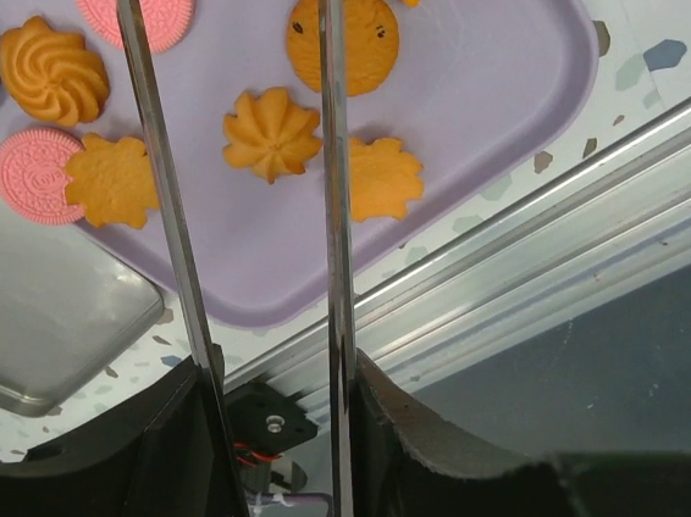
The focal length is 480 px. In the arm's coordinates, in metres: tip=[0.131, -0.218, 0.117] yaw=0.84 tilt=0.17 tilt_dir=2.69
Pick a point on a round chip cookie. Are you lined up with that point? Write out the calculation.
Round chip cookie: pixel (371, 24)
Spot straight below the gripper: (299, 193)
Gap right in the picture ~ 0.027 m
Gap up in the picture ~ 0.075 m
Picture right, in the arm's axes = (cos(yaw), sin(yaw)) = (cos(0.84), sin(0.84)) = (0.667, 0.745)
Picture up, in the arm's axes = (-sin(yaw), cos(yaw)) = (-0.745, 0.667)
Move = gap right * picture right + gap up * picture up = 0.027 * (0.667, 0.745) + 0.075 * (-0.745, 0.667) = (-0.038, 0.070) m
New position = tip + move = (0.131, -0.218) + (-0.038, 0.070) = (0.093, -0.148) m
Length of the move = sqrt((-0.038)**2 + 0.070**2) = 0.080 m
Lined up (within 0.02 m)? 0.080 >= 0.02, so no
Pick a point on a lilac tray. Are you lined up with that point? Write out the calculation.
Lilac tray: pixel (493, 71)
Spot straight below the gripper: (299, 193)
Gap right in the picture ~ 0.078 m
Gap up in the picture ~ 0.058 m
Picture right, in the arm's axes = (cos(yaw), sin(yaw)) = (cos(0.84), sin(0.84)) = (0.667, 0.745)
Picture up, in the arm's axes = (-sin(yaw), cos(yaw)) = (-0.745, 0.667)
Move = gap right * picture right + gap up * picture up = 0.078 * (0.667, 0.745) + 0.058 * (-0.745, 0.667) = (0.009, 0.097) m
New position = tip + move = (0.131, -0.218) + (0.009, 0.097) = (0.140, -0.121) m
Length of the move = sqrt(0.009**2 + 0.097**2) = 0.097 m
Lined up (within 0.02 m)? 0.097 >= 0.02, so no
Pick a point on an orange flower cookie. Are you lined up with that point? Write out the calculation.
Orange flower cookie: pixel (54, 77)
Spot straight below the gripper: (299, 193)
Gap right in the picture ~ -0.095 m
Gap up in the picture ~ 0.057 m
Picture right, in the arm's axes = (cos(yaw), sin(yaw)) = (cos(0.84), sin(0.84)) = (0.667, 0.745)
Picture up, in the arm's axes = (-sin(yaw), cos(yaw)) = (-0.745, 0.667)
Move = gap right * picture right + gap up * picture up = -0.095 * (0.667, 0.745) + 0.057 * (-0.745, 0.667) = (-0.106, -0.033) m
New position = tip + move = (0.131, -0.218) + (-0.106, -0.033) = (0.025, -0.251) m
Length of the move = sqrt((-0.106)**2 + (-0.033)**2) = 0.111 m
Lined up (within 0.02 m)? 0.111 >= 0.02, so no
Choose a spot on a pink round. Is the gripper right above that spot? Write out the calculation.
Pink round: pixel (27, 167)
Spot straight below the gripper: (299, 193)
Gap right in the picture ~ -0.119 m
Gap up in the picture ~ 0.018 m
Picture right, in the arm's axes = (cos(yaw), sin(yaw)) = (cos(0.84), sin(0.84)) = (0.667, 0.745)
Picture up, in the arm's axes = (-sin(yaw), cos(yaw)) = (-0.745, 0.667)
Move = gap right * picture right + gap up * picture up = -0.119 * (0.667, 0.745) + 0.018 * (-0.745, 0.667) = (-0.093, -0.077) m
New position = tip + move = (0.131, -0.218) + (-0.093, -0.077) = (0.038, -0.295) m
Length of the move = sqrt((-0.093)**2 + (-0.077)**2) = 0.121 m
Lined up (within 0.02 m)? 0.121 >= 0.02, so no
